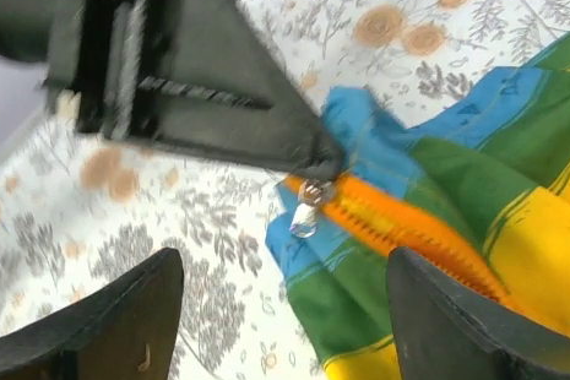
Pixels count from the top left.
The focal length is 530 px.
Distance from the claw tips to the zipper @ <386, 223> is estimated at 66 millimeters.
